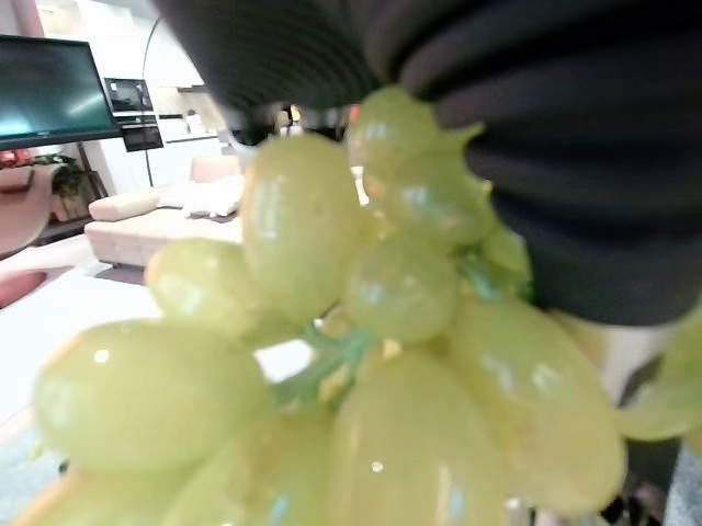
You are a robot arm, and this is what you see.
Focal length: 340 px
Checking point (659, 146) against point (272, 121), the farther from the camera turns out to be point (272, 121).
Seen from the camera, point (155, 353) lies at a depth of 5.1 centimeters.
Comparing point (289, 374) with point (78, 453), the object at greater depth is point (289, 374).
